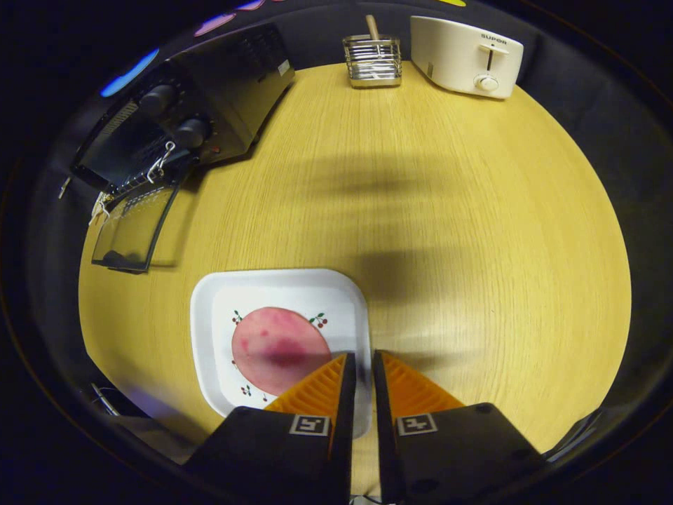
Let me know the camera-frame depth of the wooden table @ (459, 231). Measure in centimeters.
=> Roughly 16.5 centimetres.
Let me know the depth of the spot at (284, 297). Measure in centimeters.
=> Roughly 18.0 centimetres.
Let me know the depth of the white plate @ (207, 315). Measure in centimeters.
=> Roughly 19.1 centimetres.
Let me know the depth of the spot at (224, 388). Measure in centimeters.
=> Roughly 17.3 centimetres.
